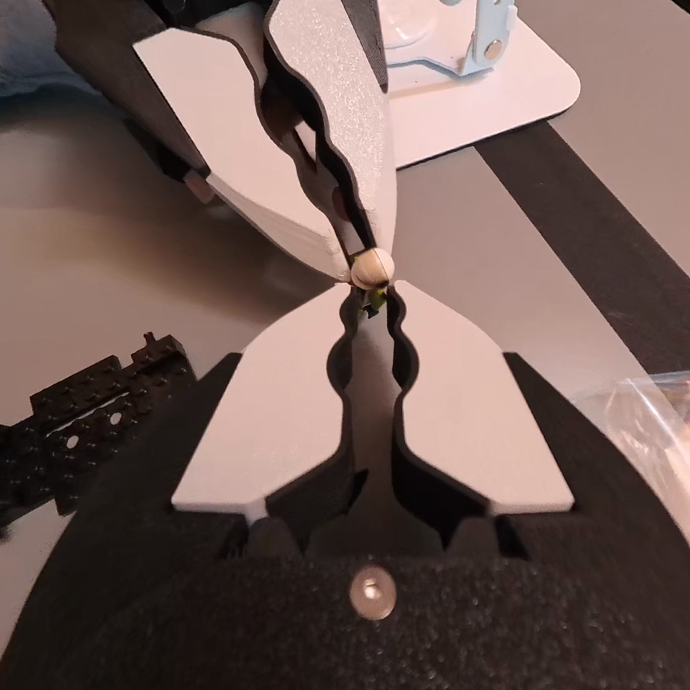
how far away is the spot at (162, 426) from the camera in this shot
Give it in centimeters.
About 8.1 cm.
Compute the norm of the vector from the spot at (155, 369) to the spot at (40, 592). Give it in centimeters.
Roughly 11.4 cm in a straight line.
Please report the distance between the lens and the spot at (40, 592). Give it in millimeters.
Close to 59 mm.
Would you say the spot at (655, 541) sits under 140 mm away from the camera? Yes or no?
Yes.
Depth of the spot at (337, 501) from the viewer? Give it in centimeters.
I'd say 7.9 cm.
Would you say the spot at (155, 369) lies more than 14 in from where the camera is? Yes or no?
No.
